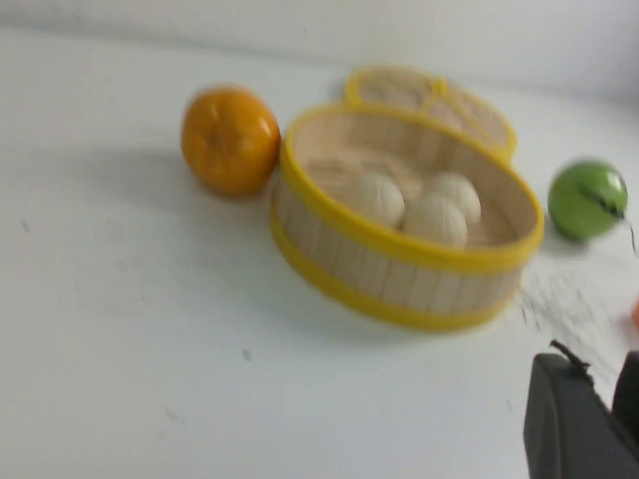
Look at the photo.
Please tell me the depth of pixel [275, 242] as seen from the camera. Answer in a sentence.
Measured from the camera, pixel [275, 242] is 48.6 cm away.
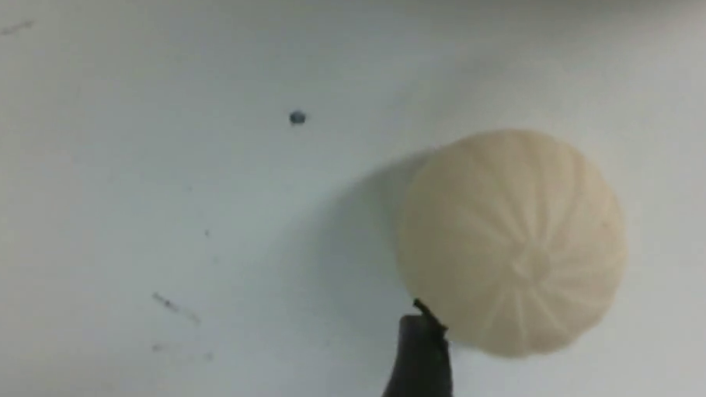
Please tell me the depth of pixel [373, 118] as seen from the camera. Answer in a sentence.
Measured from the camera, pixel [373, 118] is 18.5 cm away.
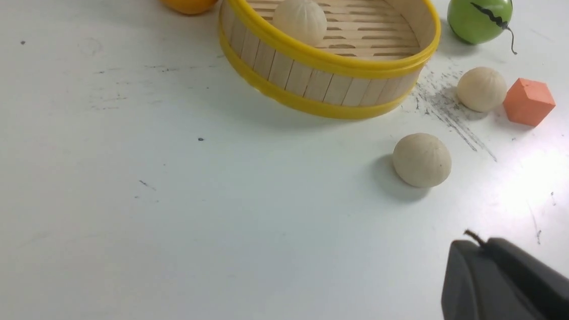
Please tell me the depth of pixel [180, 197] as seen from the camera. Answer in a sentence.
Measured from the camera, pixel [180, 197] is 34.9 cm away.
